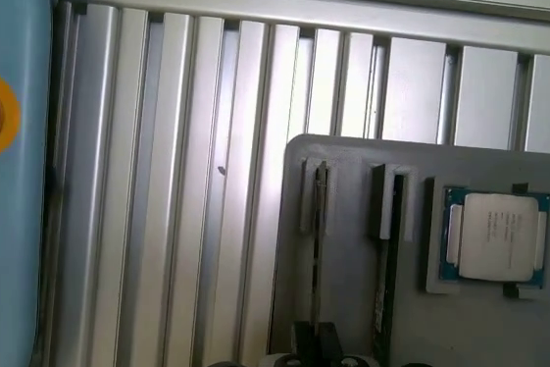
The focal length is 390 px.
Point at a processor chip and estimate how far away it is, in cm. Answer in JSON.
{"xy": [497, 234], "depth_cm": 19.5}
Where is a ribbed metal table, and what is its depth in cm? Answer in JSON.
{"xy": [165, 221], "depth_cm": 21.1}
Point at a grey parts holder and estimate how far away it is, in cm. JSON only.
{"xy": [347, 269], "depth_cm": 20.6}
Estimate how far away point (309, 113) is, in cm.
21.2
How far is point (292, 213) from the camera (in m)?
0.209
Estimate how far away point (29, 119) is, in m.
0.167
